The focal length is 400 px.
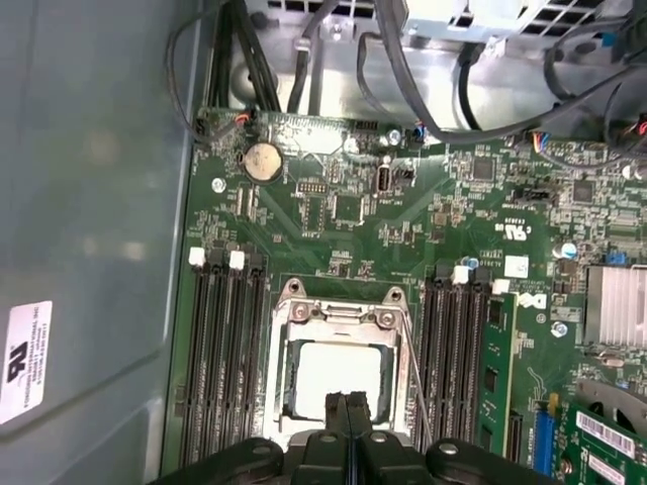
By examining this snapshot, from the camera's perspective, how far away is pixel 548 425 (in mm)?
209

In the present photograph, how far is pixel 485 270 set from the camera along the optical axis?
203mm

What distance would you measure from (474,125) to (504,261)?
0.079m

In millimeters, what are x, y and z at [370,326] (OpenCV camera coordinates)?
(26, 42, 212)

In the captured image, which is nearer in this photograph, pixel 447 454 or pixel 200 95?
pixel 447 454

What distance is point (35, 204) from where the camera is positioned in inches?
4.15

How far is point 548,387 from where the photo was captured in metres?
0.219

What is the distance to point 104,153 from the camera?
5.40 inches

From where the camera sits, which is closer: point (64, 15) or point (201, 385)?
point (64, 15)

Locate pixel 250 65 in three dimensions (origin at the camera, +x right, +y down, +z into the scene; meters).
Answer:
(-0.042, -0.106, 0.233)

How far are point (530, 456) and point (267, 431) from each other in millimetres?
144

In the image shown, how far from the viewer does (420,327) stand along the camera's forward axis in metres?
0.218

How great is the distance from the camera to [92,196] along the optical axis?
0.432 feet

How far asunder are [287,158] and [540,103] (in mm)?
156

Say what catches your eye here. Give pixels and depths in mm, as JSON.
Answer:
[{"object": "round coin battery", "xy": [265, 159], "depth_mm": 217}, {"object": "cpu", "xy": [338, 375], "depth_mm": 209}]

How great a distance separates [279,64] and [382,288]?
147 mm

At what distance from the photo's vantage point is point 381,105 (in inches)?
9.34

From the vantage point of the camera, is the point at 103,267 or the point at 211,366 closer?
the point at 103,267
